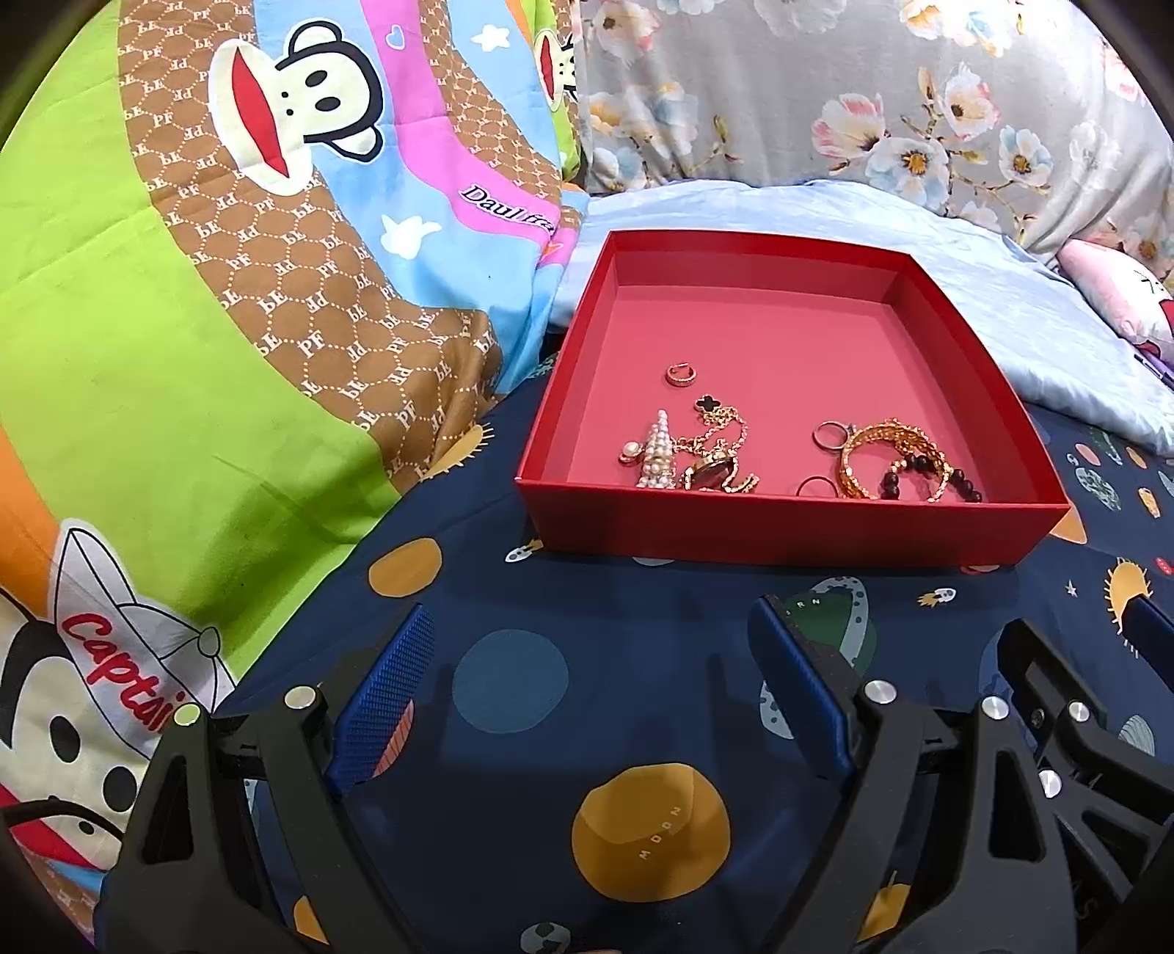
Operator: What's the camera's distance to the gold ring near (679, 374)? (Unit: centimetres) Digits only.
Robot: 25.5
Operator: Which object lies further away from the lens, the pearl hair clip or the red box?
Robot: red box
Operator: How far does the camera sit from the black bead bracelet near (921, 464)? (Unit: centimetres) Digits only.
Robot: 18.4
